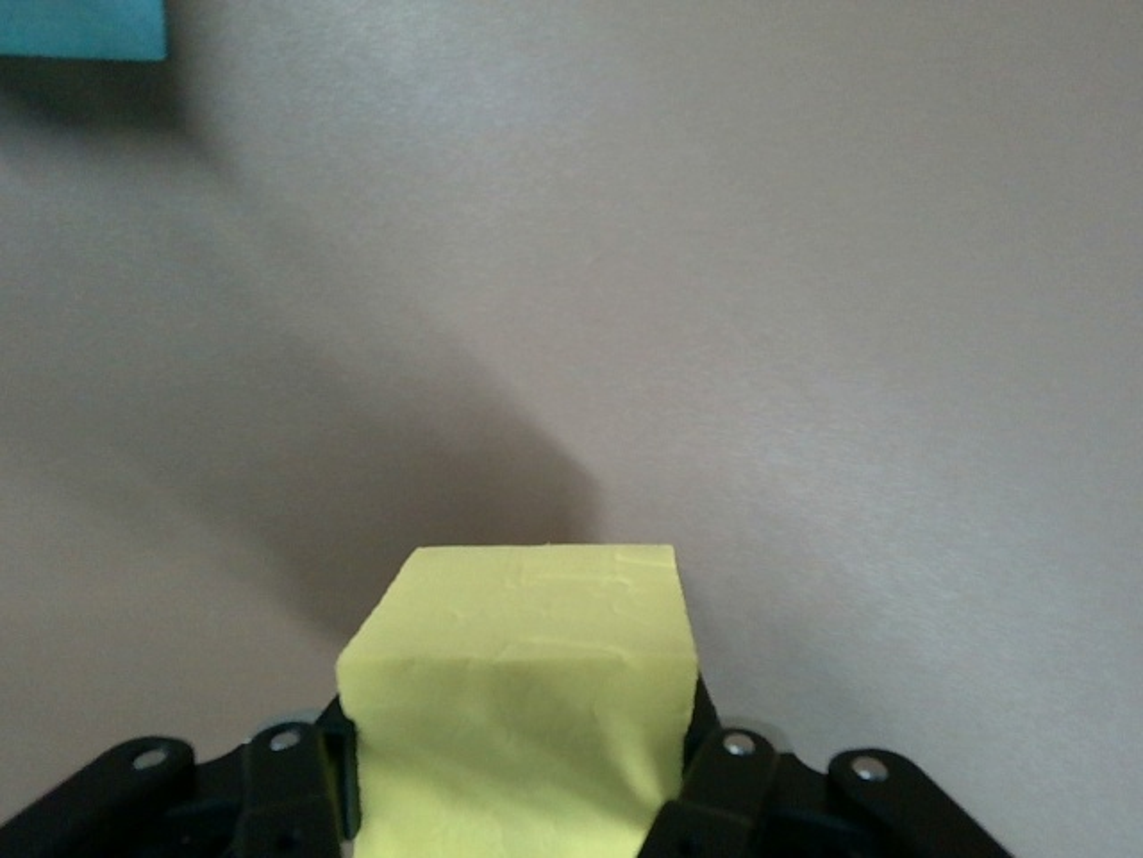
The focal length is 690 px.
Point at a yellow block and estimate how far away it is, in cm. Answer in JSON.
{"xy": [518, 680], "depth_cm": 11.7}
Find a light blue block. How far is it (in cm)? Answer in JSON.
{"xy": [81, 36], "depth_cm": 17.2}
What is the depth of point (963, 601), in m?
0.217
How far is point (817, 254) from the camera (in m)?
0.198
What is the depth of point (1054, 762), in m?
0.228
